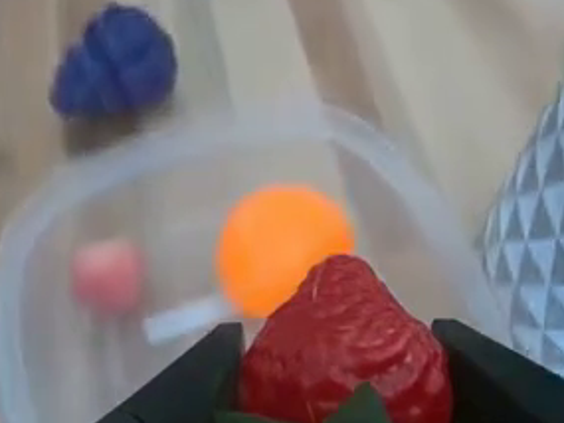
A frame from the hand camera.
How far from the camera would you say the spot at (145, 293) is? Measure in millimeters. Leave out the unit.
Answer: 275
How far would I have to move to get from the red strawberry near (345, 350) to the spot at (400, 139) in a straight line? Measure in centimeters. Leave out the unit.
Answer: 25.2
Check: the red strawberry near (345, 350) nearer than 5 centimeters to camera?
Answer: no
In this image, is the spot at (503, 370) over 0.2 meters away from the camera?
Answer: no
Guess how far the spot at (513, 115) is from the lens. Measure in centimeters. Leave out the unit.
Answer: 33.5
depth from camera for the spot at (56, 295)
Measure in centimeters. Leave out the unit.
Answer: 27.7
